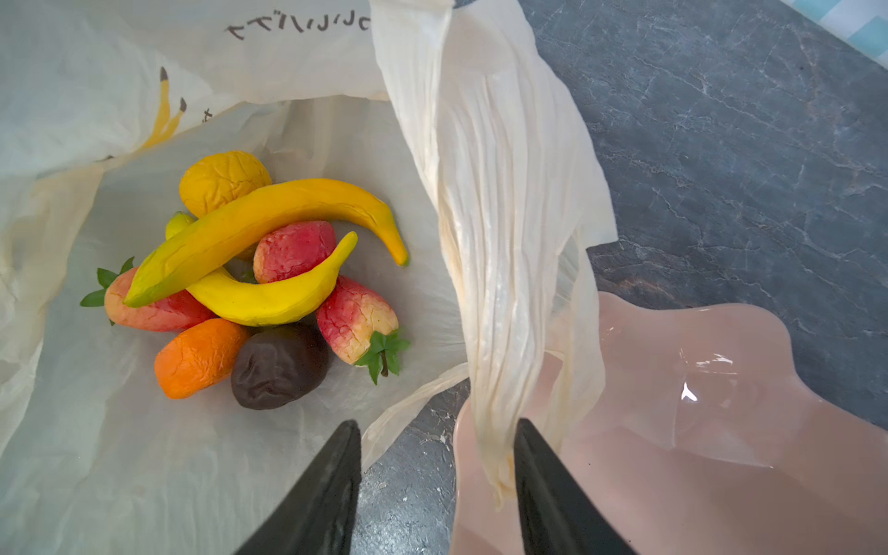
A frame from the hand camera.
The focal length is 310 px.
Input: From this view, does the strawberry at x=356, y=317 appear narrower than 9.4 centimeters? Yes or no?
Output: Yes
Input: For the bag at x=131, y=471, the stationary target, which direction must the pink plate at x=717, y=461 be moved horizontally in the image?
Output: left
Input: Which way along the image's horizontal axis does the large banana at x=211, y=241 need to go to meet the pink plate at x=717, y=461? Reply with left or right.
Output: right
